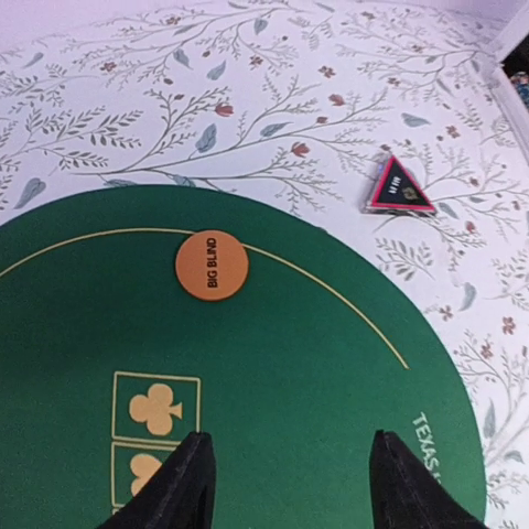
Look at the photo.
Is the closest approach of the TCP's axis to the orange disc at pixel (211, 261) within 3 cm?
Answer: No
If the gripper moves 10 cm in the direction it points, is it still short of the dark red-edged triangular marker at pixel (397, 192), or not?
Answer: Yes
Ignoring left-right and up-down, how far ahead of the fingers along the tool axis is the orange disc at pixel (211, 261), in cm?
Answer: 16.0 cm
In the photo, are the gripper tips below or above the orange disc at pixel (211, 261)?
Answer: Below
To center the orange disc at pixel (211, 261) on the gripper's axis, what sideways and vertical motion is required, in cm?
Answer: Left by 5.5 cm / down by 2.0 cm
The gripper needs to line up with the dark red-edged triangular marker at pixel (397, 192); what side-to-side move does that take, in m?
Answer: Right by 0.083 m
